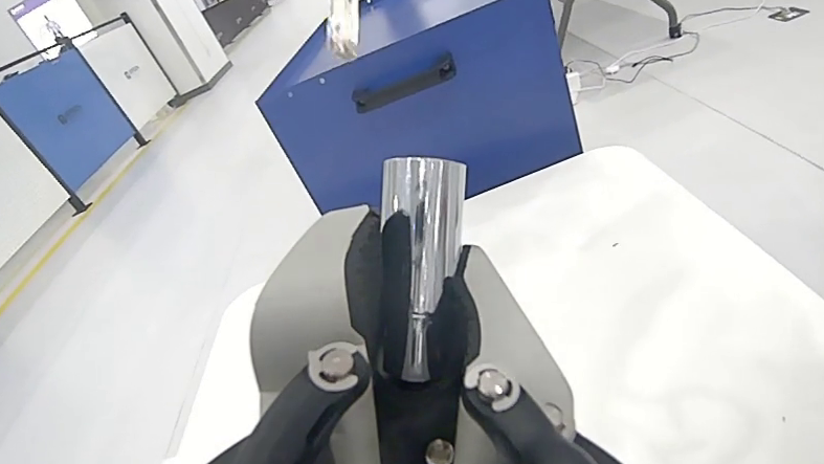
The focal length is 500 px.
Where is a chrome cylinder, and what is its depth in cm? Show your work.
Position in the image: (423, 192)
Opposite edges: (410, 380), (425, 157)
Span in the image = √((425 − 410)² + (380 − 157)²) = 224 px
Physical span ≈ 5.0 cm
Depth = focal length × physical span / span in the image = 500 × 5.0 / 224 = 11.2 cm
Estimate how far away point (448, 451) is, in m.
0.10
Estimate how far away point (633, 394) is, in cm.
37.4
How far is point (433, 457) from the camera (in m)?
0.10
